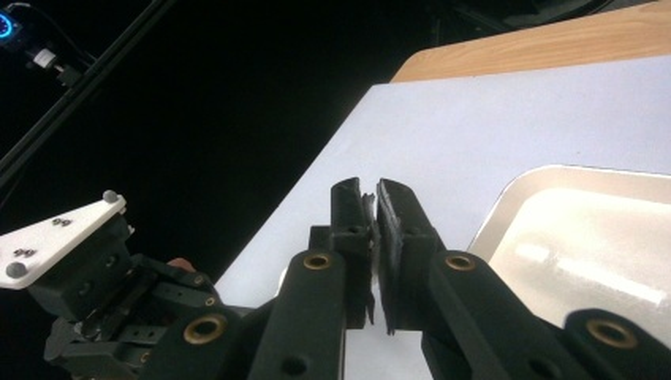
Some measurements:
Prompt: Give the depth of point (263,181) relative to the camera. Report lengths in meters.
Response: 1.115 meters

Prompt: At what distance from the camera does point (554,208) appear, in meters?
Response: 0.234 meters

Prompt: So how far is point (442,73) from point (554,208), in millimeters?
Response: 304 millimeters

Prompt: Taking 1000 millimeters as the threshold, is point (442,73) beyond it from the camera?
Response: no

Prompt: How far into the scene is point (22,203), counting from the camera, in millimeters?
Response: 860 millimeters

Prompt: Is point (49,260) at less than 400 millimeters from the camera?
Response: yes

